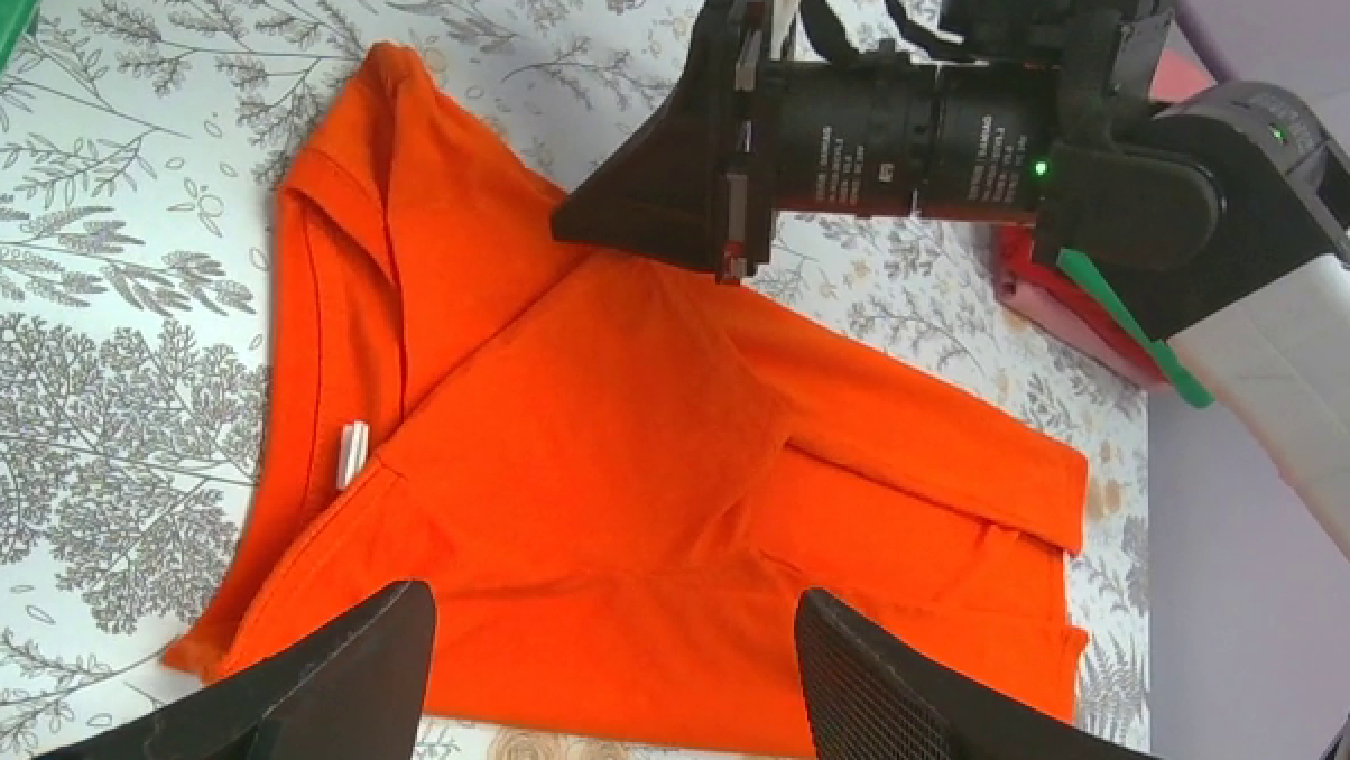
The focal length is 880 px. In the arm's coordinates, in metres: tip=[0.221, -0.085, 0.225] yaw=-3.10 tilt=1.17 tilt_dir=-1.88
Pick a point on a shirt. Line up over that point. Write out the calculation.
Shirt: pixel (588, 467)
Where the gripper would land: (260, 620)
Error right in the image ≈ 0.146 m
Error up in the image ≈ 0.073 m
Image right, in the arm's axes = (cos(yaw), sin(yaw)) = (cos(-3.10), sin(-3.10)) = (-0.999, -0.042)
Image up, in the arm's axes = (-sin(yaw), cos(yaw)) = (0.042, -0.999)
Move = error right · image right + error up · image up = 0.146 · (-0.999, -0.042) + 0.073 · (0.042, -0.999) = (-0.143, -0.079) m
Goal = tip + move = (0.221, -0.085) + (-0.143, -0.079) = (0.078, -0.164) m
Distance to move = √((-0.143)² + (-0.079)²) = 0.163 m
Lined up before moving (within 0.02 m)? 0.163 ≥ 0.02, so no
